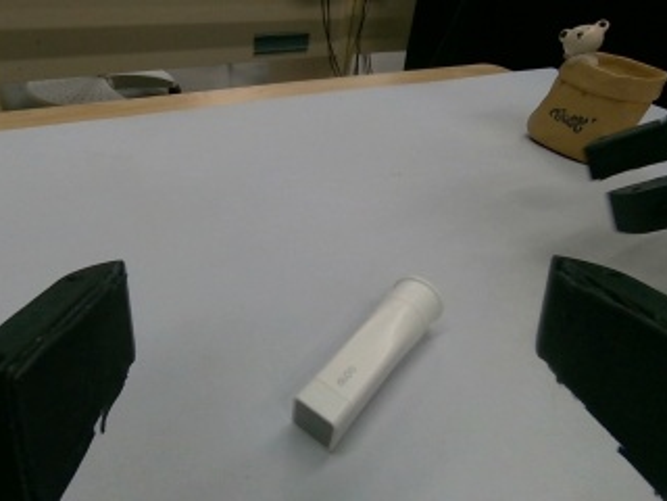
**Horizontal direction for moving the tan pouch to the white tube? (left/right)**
Left.

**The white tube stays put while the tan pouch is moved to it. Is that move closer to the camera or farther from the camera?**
Closer.

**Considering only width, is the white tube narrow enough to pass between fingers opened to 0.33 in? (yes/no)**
No.

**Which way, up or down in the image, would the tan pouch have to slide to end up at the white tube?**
Down.

